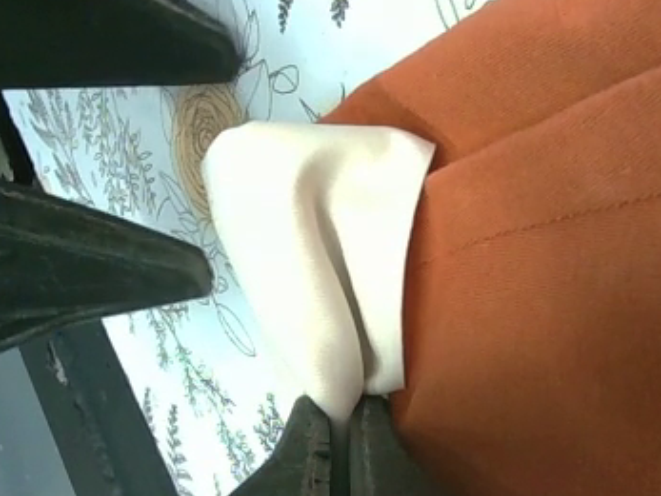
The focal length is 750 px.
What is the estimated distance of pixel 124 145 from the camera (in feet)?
0.787

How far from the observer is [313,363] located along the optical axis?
0.423ft

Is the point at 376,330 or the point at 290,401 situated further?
the point at 290,401

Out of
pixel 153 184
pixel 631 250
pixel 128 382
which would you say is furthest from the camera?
pixel 128 382

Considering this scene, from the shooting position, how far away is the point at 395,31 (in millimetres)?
138

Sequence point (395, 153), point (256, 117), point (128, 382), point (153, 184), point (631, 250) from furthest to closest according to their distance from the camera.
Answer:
1. point (128, 382)
2. point (153, 184)
3. point (256, 117)
4. point (395, 153)
5. point (631, 250)

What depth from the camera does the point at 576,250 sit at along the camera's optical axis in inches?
4.12

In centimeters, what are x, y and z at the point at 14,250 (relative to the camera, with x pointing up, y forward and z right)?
(-0.1, 12.7, -5.3)

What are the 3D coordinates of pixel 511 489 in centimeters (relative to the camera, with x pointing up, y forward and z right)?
(-3.8, 11.4, 2.8)

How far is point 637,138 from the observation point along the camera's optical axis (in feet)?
0.312

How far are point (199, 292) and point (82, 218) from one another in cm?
2.6

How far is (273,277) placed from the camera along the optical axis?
13.2cm

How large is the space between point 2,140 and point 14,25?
0.186 m

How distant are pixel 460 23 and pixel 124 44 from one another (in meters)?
0.086

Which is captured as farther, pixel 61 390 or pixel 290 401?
pixel 61 390

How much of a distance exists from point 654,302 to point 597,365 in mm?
13

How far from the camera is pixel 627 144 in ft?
0.316

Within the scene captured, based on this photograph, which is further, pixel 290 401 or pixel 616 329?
pixel 290 401

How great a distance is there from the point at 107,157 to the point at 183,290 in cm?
12.7

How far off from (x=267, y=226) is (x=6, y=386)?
0.366m

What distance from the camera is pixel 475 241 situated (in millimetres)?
119

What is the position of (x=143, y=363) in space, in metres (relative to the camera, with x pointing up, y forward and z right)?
(-0.040, 0.260, -0.065)

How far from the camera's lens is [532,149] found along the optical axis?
108mm
